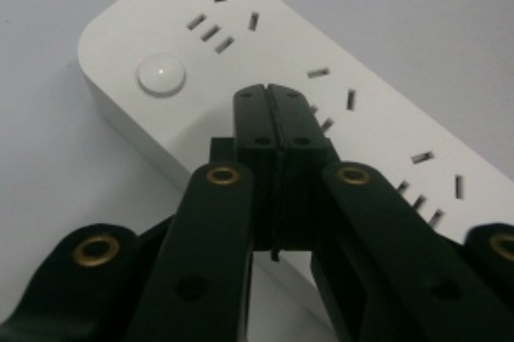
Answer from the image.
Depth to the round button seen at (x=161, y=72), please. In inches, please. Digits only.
4.7
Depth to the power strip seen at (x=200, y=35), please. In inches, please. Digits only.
5.0
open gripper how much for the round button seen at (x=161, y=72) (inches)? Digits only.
0.5
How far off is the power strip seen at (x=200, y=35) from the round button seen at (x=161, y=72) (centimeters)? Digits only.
1.9
